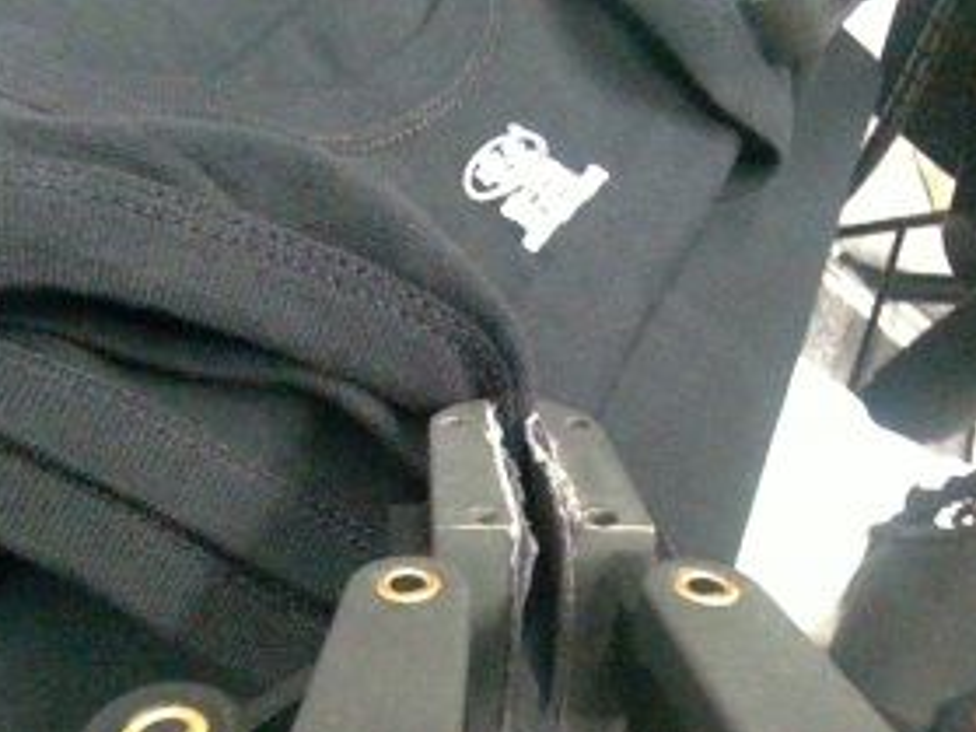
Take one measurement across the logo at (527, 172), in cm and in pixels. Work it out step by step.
Physical span ≈ 2.4 cm
Endpoints: (492, 140), (571, 214)
Apparent span = sqrt((571 - 492)^2 + (214 - 140)^2) = 108 px
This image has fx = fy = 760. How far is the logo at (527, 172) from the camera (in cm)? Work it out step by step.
Depth = focal length * physical span / apparent span = 760 * 2.4 / 108 = 16.9 cm
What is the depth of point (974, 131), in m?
0.902
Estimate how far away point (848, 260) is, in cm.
125.7
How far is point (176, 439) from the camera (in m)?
0.092
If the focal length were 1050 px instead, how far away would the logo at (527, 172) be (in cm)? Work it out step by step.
Depth = focal length * physical span / apparent span = 1050 * 2.4 / 108 = 23.3 cm
